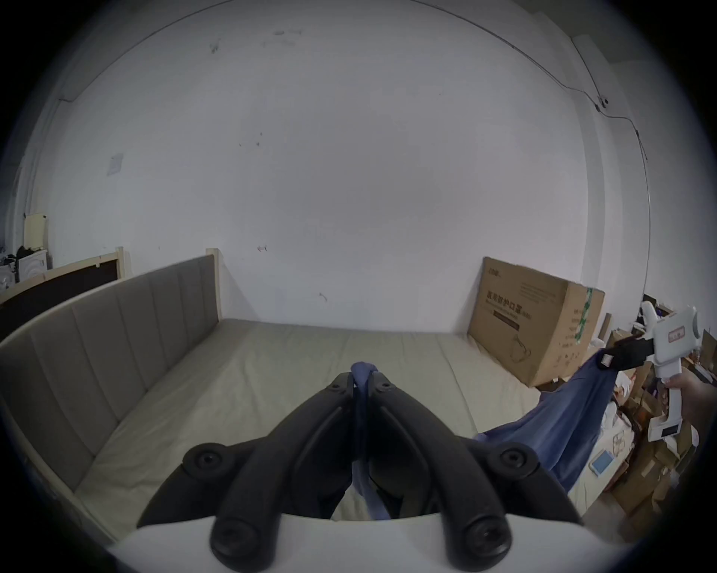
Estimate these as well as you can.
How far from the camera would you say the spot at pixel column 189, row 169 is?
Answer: Looks like 0.817 m.
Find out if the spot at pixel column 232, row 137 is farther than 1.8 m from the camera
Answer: Nope.
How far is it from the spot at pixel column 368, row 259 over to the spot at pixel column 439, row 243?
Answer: Roughly 0.405 m in a straight line.
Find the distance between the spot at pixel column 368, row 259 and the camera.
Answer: I'd say 1.066 m.
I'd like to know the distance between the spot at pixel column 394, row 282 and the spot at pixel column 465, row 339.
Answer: 0.559 m
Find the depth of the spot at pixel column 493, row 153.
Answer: Its depth is about 0.966 m.
